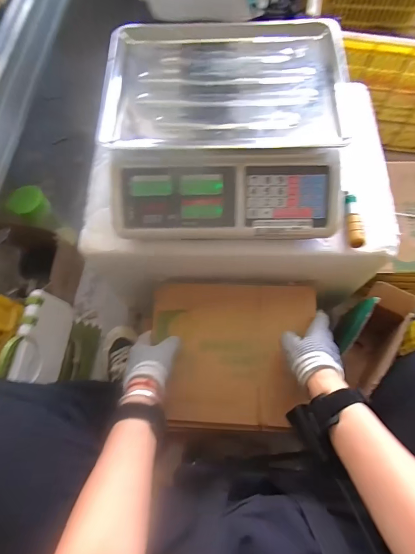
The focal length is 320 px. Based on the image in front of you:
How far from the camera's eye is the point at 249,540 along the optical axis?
1.097 feet

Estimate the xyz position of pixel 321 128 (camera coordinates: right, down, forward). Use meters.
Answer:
(0.151, -0.197, 0.430)

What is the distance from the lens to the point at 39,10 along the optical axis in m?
0.635

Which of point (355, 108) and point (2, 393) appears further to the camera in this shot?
point (355, 108)

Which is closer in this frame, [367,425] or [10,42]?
[367,425]

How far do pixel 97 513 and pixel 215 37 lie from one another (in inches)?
25.89

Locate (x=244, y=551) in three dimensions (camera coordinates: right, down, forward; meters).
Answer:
(0.037, 0.275, 0.326)

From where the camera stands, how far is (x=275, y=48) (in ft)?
1.662

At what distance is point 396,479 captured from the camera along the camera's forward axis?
0.305 m

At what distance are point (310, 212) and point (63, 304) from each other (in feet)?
1.455

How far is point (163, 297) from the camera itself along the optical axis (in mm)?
565

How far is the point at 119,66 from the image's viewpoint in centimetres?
47.8

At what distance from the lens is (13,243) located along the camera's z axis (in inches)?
29.37

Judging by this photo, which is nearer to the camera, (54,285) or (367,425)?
(367,425)

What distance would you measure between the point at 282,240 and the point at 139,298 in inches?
16.69

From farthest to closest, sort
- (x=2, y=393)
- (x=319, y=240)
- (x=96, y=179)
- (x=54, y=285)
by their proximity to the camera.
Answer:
(x=54, y=285), (x=96, y=179), (x=319, y=240), (x=2, y=393)

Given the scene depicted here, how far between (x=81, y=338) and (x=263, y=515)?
0.504 meters

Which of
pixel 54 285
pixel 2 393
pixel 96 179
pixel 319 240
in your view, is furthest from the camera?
pixel 54 285

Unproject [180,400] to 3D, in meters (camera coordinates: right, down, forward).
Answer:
(-0.044, 0.198, 0.524)

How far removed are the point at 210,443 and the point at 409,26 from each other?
130.9cm

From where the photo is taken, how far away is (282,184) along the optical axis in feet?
1.501

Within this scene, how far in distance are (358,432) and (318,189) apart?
310mm

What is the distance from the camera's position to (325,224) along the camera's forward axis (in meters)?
0.459
